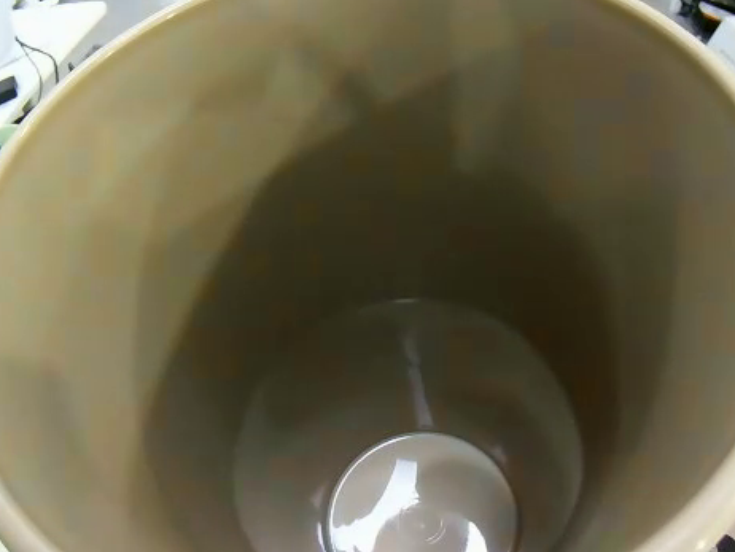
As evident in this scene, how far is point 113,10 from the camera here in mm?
2649

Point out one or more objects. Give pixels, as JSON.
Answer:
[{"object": "tumbler", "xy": [381, 293]}]

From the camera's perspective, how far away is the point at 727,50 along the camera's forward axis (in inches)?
82.43

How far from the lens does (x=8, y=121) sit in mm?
873

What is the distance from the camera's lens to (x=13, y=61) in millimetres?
966
